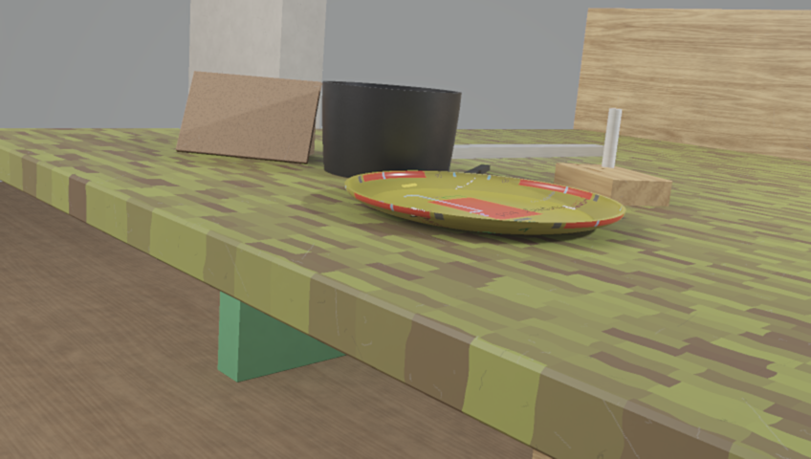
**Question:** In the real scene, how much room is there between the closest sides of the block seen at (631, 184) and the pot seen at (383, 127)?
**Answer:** 0.089 m

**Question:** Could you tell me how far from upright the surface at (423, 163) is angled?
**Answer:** 6 deg

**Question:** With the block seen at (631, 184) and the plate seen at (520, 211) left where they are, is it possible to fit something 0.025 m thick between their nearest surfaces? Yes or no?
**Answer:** yes

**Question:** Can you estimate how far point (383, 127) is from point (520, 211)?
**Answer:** 0.144 m

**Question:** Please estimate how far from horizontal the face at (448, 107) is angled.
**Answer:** 88 deg

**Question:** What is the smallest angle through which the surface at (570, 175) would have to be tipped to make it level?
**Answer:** 90 deg

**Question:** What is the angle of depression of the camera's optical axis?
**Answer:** 12 deg

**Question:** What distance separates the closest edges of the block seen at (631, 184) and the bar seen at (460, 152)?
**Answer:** 0.162 m

